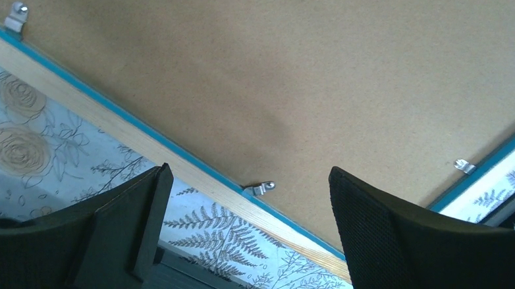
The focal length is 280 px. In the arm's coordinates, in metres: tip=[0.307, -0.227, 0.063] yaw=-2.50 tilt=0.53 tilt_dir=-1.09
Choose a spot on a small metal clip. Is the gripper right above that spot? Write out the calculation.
Small metal clip: at (14, 22)
Going straight down, the gripper lands at: (242, 141)
Offset right in the image ≈ -0.120 m
Offset up in the image ≈ 0.073 m
Image right, in the arm's axes = (cos(yaw), sin(yaw)) = (cos(-2.50), sin(-2.50)) = (-0.801, -0.598)
Image up, in the arm's axes = (-sin(yaw), cos(yaw)) = (0.598, -0.801)
Move = offset right * image right + offset up * image up = -0.120 * (-0.801, -0.598) + 0.073 * (0.598, -0.801) = (0.140, 0.013) m
New position = tip + move = (0.307, -0.227) + (0.140, 0.013) = (0.447, -0.214) m
Distance to move = sqrt(0.140^2 + 0.013^2) = 0.141 m
Lined up (within 0.02 m)? 0.141 >= 0.02, so no
